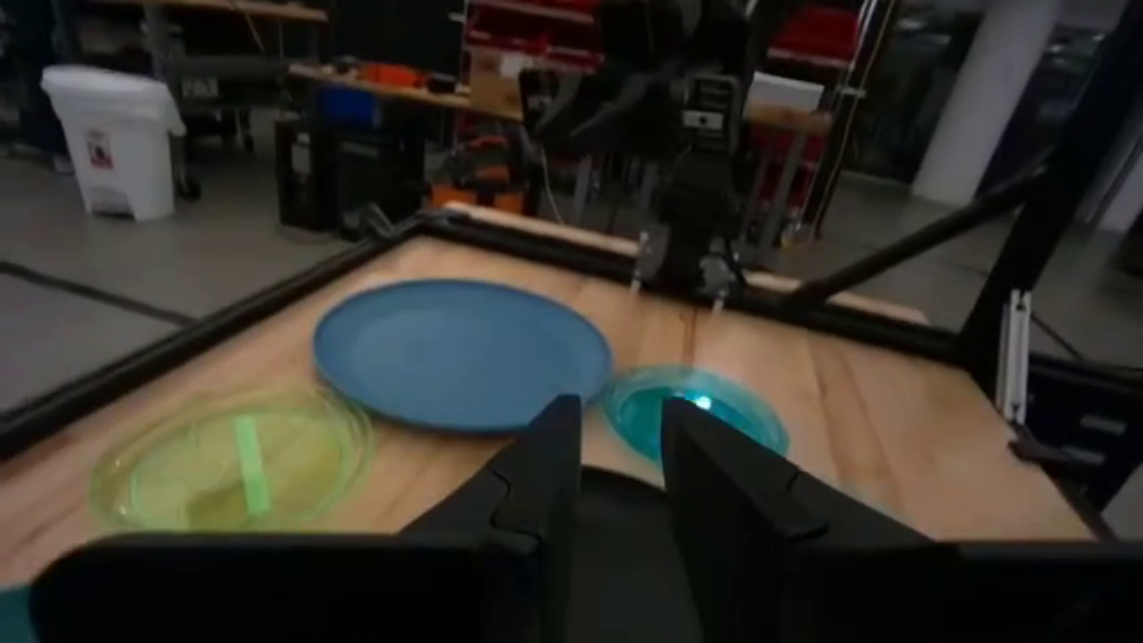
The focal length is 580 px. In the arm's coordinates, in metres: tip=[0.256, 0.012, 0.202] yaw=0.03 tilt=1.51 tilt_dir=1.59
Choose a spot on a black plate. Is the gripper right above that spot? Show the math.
Black plate: pixel (622, 534)
Going straight down, the gripper lands: below the picture
Error right in the picture ~ 0.060 m
Error up in the picture ~ 0.193 m
Picture right, in the arm's axes = (cos(yaw), sin(yaw)) = (cos(0.03), sin(0.03)) = (1.000, 0.030)
Picture up, in the arm's axes = (-sin(yaw), cos(yaw)) = (-0.030, 1.000)
Move = error right * picture right + error up * picture up = 0.060 * (1.000, 0.030) + 0.193 * (-0.030, 1.000) = (0.054, 0.195) m
Target = tip + move = (0.256, 0.012) + (0.054, 0.195) = (0.310, 0.207) m
Length of the move = sqrt(0.054**2 + 0.195**2) = 0.202 m
Lined up (within 0.02 m)? 0.202 >= 0.02, so no
